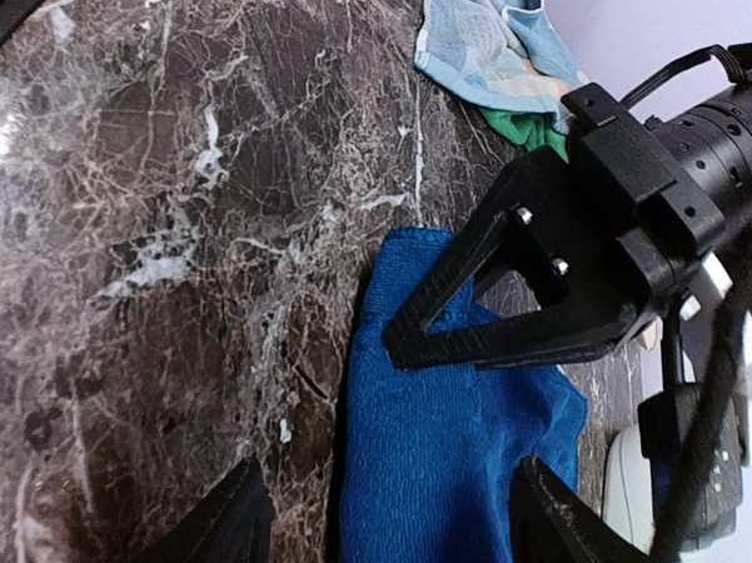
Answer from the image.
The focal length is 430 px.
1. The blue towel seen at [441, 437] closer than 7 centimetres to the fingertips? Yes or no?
yes
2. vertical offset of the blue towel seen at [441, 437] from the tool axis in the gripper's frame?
down by 2.3 centimetres
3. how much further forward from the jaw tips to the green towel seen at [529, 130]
29.6 centimetres
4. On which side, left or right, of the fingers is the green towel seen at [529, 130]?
right
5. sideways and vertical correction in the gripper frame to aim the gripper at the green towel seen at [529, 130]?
right by 11.9 centimetres; up by 4.3 centimetres
